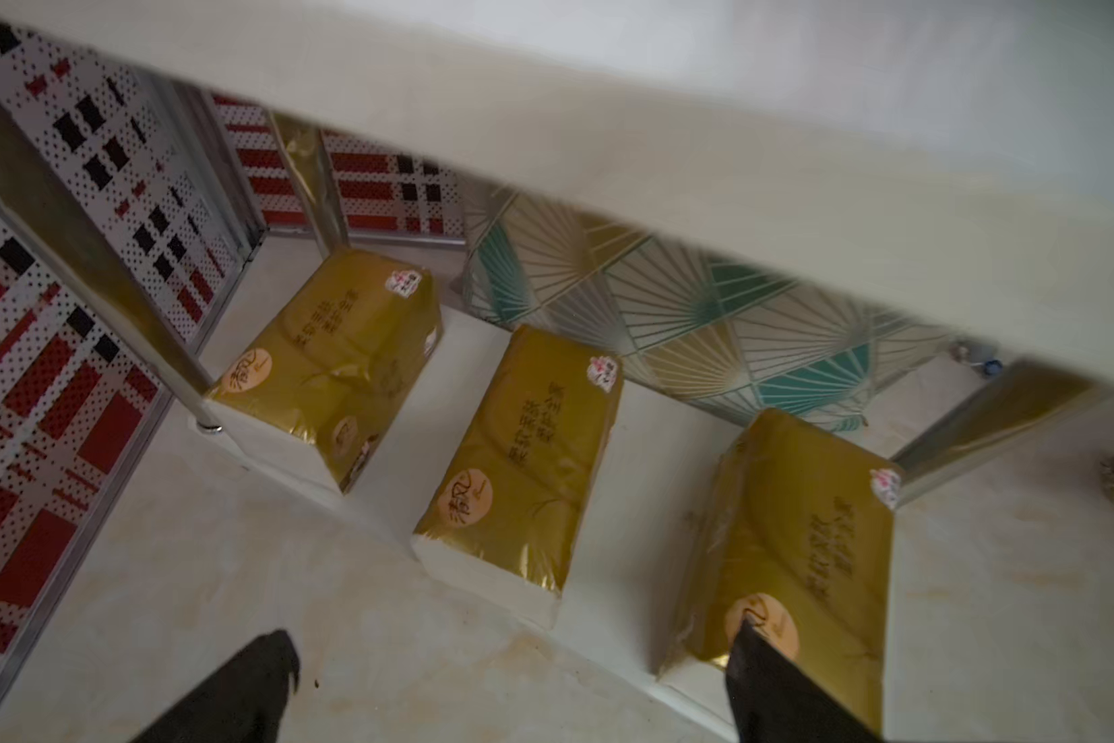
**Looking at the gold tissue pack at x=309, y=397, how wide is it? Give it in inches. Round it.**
The span of the gold tissue pack at x=309, y=397 from edge to edge is 4 inches.

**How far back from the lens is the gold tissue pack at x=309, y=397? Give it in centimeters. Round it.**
Measured from the camera, the gold tissue pack at x=309, y=397 is 28 centimeters away.

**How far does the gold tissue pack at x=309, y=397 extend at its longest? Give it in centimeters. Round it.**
End to end, the gold tissue pack at x=309, y=397 spans about 16 centimeters.

